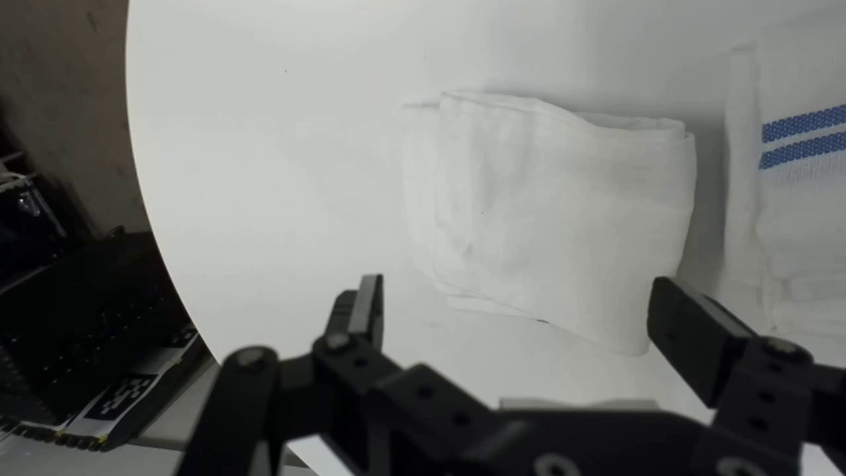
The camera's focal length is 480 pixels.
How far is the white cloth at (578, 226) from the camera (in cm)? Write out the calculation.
Physical size ≈ 18.5 cm
Endpoints: (406, 200), (683, 242)
Size in the image = √((683 − 406)² + (242 − 200)²) = 280 px
Distance = focal length × physical size / size in the image = 480 × 18.5 / 280 = 31.7 cm
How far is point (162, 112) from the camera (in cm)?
45.4
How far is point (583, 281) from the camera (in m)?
0.308
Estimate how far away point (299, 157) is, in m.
0.413
